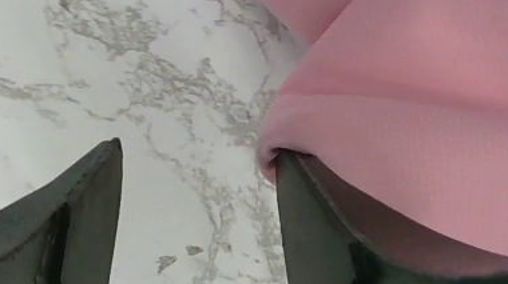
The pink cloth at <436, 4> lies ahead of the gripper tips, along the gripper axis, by 27 mm.
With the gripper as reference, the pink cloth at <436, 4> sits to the right.
